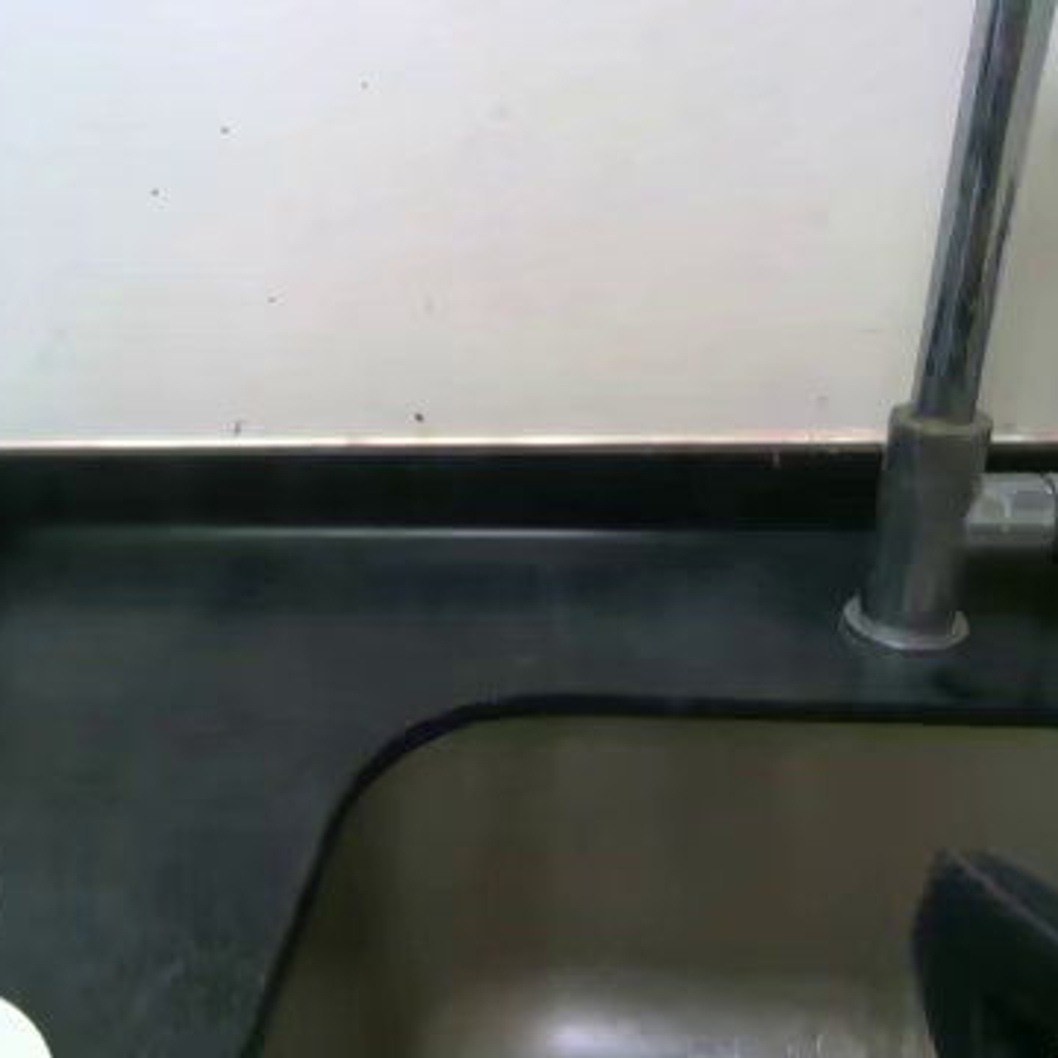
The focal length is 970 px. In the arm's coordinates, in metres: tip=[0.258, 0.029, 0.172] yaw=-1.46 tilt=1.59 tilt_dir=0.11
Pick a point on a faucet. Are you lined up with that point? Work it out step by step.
Faucet: at (959, 327)
Spot straight below the gripper: below the image
Error right in the image: about 0.177 m
Error up in the image: about 0.274 m
Image right, in the arm's axes = (cos(yaw), sin(yaw)) = (cos(-1.46), sin(-1.46)) = (0.111, -0.994)
Image up, in the arm's axes = (-sin(yaw), cos(yaw)) = (0.994, 0.111)
Move = error right * image right + error up * image up = 0.177 * (0.111, -0.994) + 0.274 * (0.994, 0.111) = (0.292, -0.146) m
New position = tip + move = (0.258, 0.029) + (0.292, -0.146) = (0.550, -0.117) m
Length of the move = sqrt(0.292^2 + (-0.146)^2) = 0.326 m
Lined up (within 0.02 m)? 0.326 >= 0.02, so no
